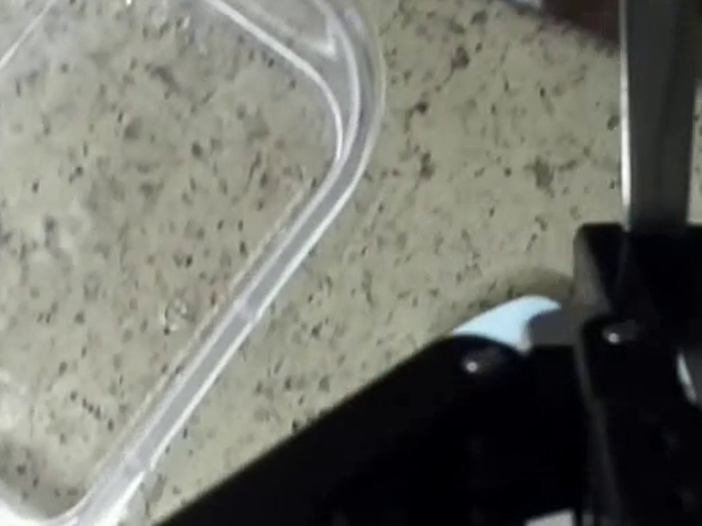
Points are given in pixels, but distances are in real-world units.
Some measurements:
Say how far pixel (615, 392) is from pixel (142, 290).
Approximately 0.207 m.
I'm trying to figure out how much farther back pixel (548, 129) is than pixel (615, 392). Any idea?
Approximately 0.177 m.
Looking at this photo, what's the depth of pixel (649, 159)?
Approximately 0.161 m.
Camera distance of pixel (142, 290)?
Approximately 0.295 m.
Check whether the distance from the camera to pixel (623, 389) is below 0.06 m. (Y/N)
N.
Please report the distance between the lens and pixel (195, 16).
Approximately 0.295 m.
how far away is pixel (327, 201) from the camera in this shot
Approximately 0.289 m.
